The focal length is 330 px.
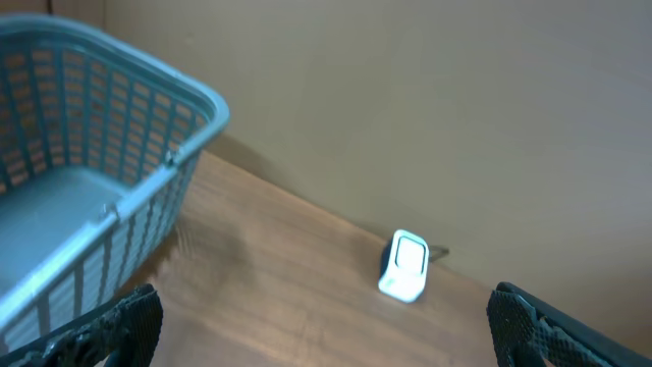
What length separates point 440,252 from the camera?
2.765 feet

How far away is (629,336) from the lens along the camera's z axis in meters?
0.876

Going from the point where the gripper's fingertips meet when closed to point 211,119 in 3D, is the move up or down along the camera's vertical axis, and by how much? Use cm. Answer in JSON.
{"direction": "up", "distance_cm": 12.5}

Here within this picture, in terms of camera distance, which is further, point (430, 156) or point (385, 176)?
point (385, 176)

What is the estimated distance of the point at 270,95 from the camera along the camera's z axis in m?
0.691

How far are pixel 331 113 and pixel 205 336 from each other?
46.5 cm

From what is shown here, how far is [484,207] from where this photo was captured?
0.738m

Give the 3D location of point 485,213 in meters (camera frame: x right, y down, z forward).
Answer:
(0.360, 0.066, 0.746)

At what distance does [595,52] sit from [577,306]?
26.08 inches

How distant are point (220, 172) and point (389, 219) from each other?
421 mm

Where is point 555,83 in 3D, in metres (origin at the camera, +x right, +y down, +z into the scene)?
(0.392, -0.173, 0.559)

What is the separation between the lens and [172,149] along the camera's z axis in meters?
0.541

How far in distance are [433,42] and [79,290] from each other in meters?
0.601

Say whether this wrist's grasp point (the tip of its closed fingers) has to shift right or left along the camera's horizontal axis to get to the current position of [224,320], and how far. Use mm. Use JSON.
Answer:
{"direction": "left", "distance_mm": 166}

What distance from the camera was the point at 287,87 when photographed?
0.672 m

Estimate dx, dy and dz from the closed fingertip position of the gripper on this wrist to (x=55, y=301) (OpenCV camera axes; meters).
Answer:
(-0.227, 0.065, 0.180)

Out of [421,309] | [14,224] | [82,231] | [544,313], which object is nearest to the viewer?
[544,313]

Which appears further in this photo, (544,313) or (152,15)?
(152,15)

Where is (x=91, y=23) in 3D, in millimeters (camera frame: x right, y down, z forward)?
(-480, -327, 666)

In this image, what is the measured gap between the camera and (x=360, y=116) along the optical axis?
0.675 m

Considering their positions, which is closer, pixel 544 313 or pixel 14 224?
pixel 544 313

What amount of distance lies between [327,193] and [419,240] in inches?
9.45

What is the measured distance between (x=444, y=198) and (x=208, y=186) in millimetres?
528

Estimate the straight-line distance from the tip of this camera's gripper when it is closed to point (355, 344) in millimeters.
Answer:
572

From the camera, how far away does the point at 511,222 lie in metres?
0.746

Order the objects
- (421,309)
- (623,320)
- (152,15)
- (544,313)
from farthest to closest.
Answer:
(623,320) → (421,309) → (152,15) → (544,313)

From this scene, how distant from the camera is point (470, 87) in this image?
1.952 feet
